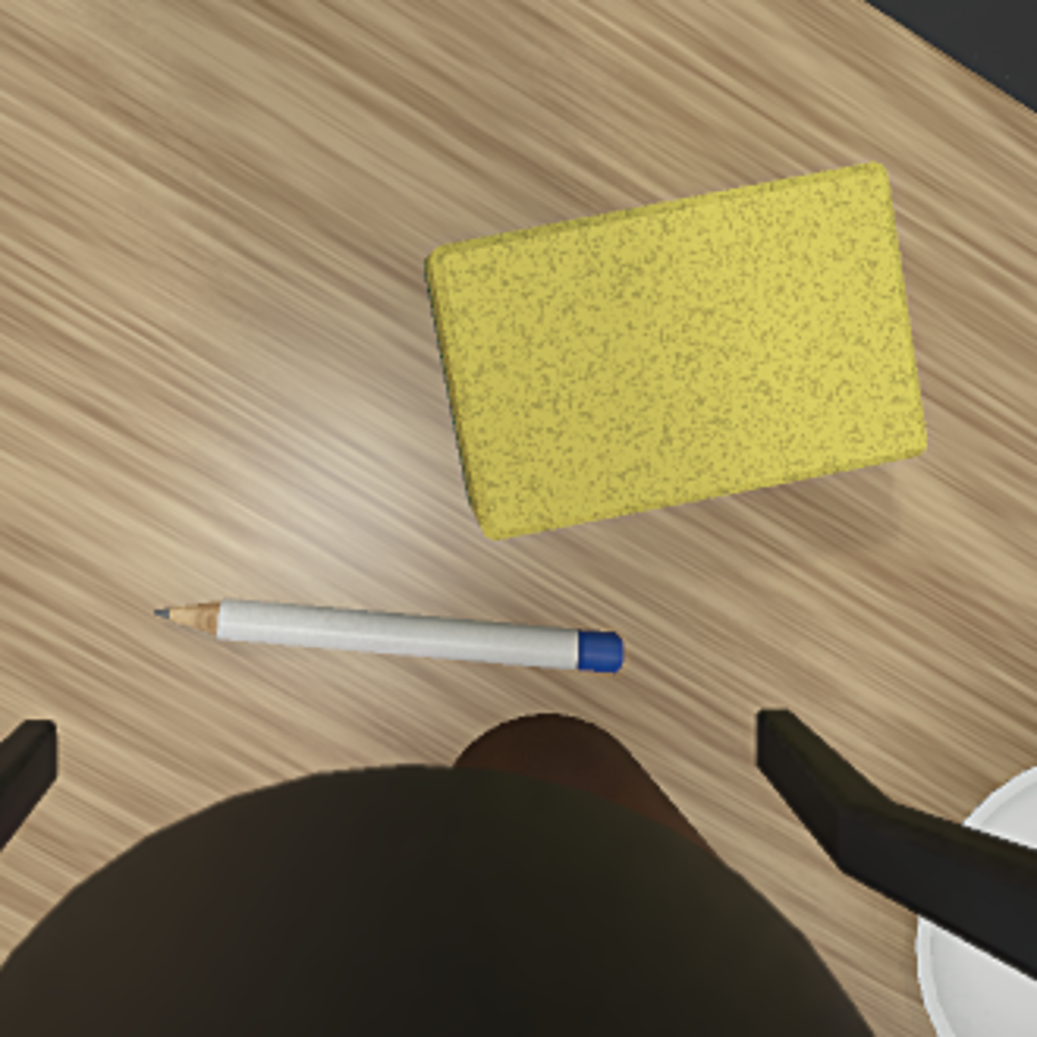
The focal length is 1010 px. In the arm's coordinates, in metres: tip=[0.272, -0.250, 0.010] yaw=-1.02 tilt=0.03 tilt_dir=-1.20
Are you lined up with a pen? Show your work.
Pen: pixel (403, 633)
Where the gripper would land: (398, 625)
Gap right in the image ≈ 0.001 m
Gap up in the image ≈ -0.002 m
Image right, in the arm's axes = (cos(yaw), sin(yaw)) = (cos(-1.02), sin(-1.02)) = (0.523, -0.852)
Image up, in the arm's axes = (-sin(yaw), cos(yaw)) = (0.852, 0.523)
Move = gap right × image right + gap up × image up = 0.001 × (0.523, -0.852) + (-0.002) × (0.852, 0.523) = (-0.001, -0.002) m
Target = tip + move = (0.272, -0.250) + (-0.001, -0.002) = (0.271, -0.252) m
Distance to move = √((-0.001)² + (-0.002)²) = 0.002 m
Lined up (within 0.02 m)? 0.002 < 0.02, so yes
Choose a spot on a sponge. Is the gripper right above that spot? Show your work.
Sponge: pixel (677, 350)
Where the gripper would land: (398, 625)
Gap right in the image ≈ 0.051 m
Gap up in the image ≈ 0.057 m
Image right, in the arm's axes = (cos(yaw), sin(yaw)) = (cos(-1.02), sin(-1.02)) = (0.523, -0.852)
Image up, in the arm's axes = (-sin(yaw), cos(yaw)) = (0.852, 0.523)
Move = gap right × image right + gap up × image up = 0.051 × (0.523, -0.852) + 0.057 × (0.852, 0.523) = (0.075, -0.014) m
Target = tip + move = (0.272, -0.250) + (0.075, -0.014) = (0.347, -0.264) m
Distance to move = √(0.075² + (-0.014)²) = 0.076 m
Lined up (within 0.02 m)? 0.076 ≥ 0.02, so no
